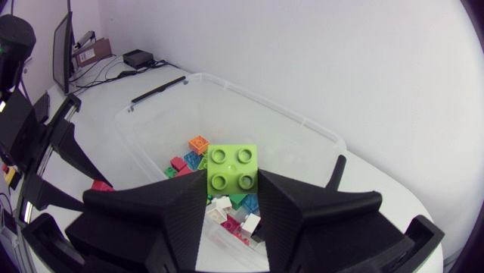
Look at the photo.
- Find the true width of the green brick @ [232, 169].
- The green brick @ [232, 169]: about 30 mm.
